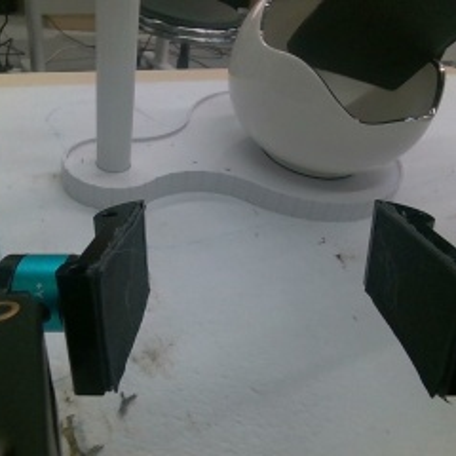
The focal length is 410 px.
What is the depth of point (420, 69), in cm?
26.8
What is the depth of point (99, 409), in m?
0.151
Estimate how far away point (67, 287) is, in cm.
7.5
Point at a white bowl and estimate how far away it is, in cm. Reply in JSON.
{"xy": [335, 126], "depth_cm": 22.5}
